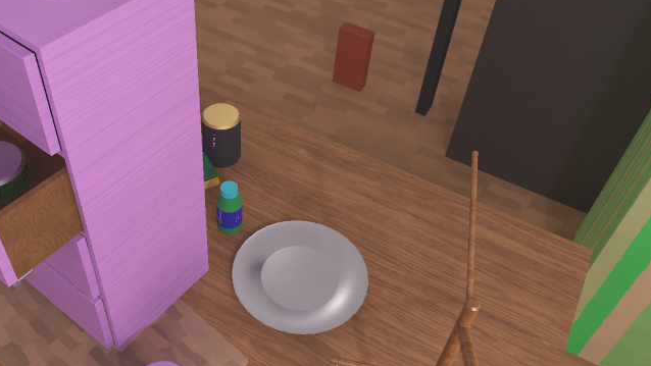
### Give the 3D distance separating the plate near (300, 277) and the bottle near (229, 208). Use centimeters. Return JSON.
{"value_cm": 16.9}

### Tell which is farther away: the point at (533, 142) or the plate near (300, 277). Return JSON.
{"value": "point at (533, 142)"}

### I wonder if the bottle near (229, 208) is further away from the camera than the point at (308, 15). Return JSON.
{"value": false}

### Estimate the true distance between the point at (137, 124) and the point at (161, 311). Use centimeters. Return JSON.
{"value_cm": 39.3}

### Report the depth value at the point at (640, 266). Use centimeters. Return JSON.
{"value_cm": 150.5}

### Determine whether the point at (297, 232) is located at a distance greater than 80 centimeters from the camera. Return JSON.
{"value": true}

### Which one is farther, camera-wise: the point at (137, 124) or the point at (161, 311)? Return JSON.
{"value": "point at (161, 311)"}

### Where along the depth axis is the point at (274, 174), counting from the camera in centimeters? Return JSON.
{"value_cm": 124.7}

